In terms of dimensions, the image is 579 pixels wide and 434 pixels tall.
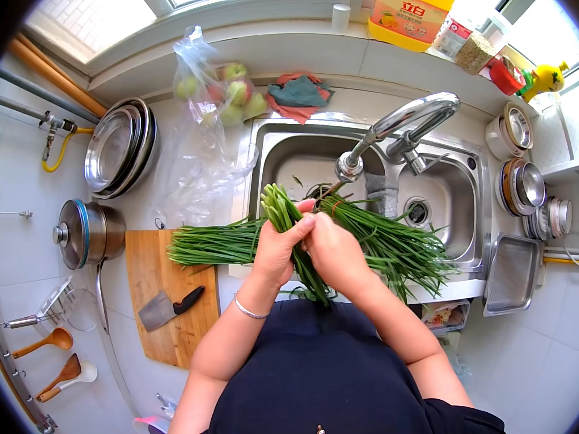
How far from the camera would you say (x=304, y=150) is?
69.7 centimetres

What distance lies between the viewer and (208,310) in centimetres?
51.6

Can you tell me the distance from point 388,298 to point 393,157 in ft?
1.245

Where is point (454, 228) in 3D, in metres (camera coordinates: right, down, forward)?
(0.564, 0.037, 0.611)

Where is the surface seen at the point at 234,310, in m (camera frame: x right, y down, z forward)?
(-0.081, 0.134, 0.293)

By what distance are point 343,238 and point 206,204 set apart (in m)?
0.353

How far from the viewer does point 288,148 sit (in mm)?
678

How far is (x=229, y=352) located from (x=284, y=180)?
53.9cm

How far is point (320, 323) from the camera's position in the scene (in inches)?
13.81

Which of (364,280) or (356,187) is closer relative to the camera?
(364,280)

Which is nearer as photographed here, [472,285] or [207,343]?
[207,343]

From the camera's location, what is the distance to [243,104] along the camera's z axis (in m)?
0.479

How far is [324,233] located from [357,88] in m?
0.446

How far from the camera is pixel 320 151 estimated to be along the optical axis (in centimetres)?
70.1

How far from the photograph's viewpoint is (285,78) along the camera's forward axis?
500mm

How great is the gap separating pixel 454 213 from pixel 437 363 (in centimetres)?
56.5

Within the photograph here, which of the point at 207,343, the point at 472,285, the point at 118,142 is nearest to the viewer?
the point at 207,343

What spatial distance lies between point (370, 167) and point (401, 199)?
16.0 centimetres

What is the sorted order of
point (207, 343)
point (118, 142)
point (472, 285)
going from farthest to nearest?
point (118, 142) → point (472, 285) → point (207, 343)

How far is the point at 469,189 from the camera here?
57.2cm

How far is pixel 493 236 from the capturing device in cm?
46.5

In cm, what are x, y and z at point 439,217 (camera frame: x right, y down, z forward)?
(51.2, -0.2, 63.6)
